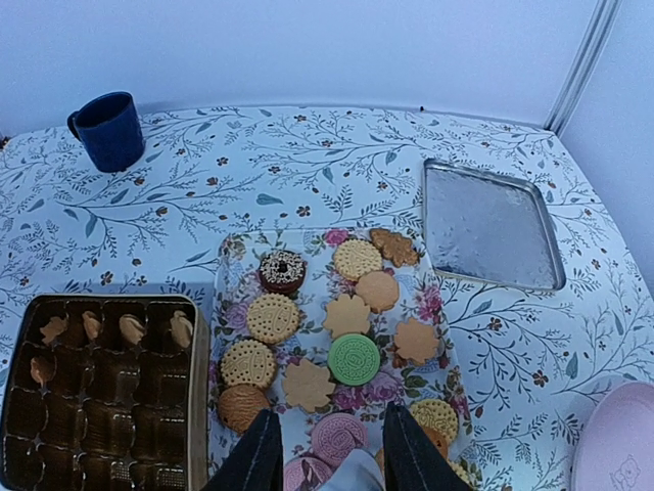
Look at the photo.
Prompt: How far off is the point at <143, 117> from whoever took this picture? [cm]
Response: The depth is 50.7 cm.

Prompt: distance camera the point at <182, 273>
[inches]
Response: The depth is 13.2 in.

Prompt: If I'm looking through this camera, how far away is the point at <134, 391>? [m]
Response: That's 0.214 m.

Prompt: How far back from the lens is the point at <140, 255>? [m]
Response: About 0.346 m.

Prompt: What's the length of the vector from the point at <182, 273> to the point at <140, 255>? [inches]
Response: My estimate is 2.4 in.

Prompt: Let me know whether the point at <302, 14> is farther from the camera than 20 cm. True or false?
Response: True.

